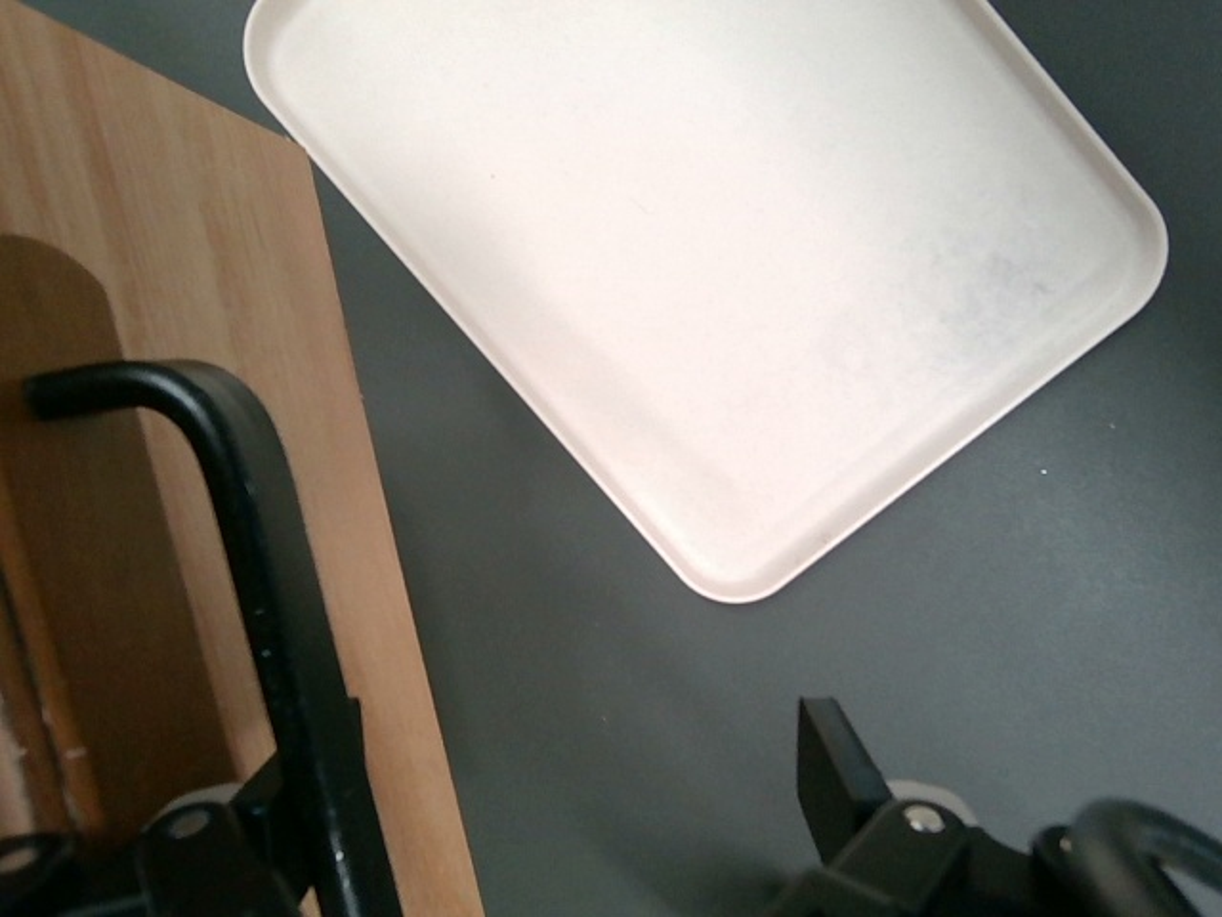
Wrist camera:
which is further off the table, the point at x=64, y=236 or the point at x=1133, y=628 the point at x=64, y=236
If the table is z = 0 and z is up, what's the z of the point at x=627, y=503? 0.0 centimeters
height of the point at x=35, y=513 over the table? 27.9 centimeters
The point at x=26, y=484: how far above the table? 27.8 centimeters
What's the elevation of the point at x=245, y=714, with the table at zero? 24.8 centimeters
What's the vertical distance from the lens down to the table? 37.4 centimeters
